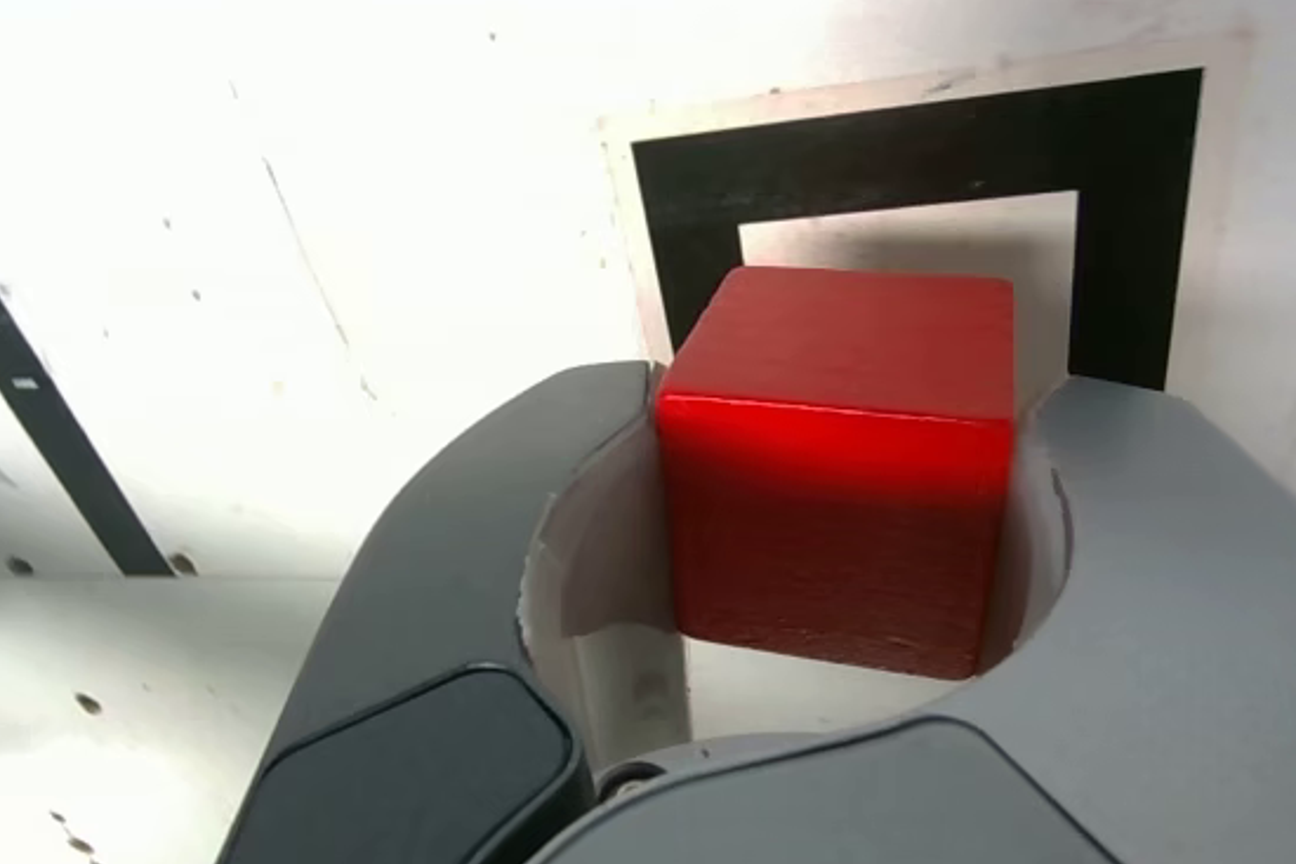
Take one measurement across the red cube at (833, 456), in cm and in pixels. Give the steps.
Physical span ~ 5.5 cm
Edge pixels: (824, 661), (843, 270)
Span in pixels = sqrt((843 - 824)**2 + (661 - 270)**2) = 391 px
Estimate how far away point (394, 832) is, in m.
0.063
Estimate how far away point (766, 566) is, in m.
0.115
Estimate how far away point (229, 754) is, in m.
0.333
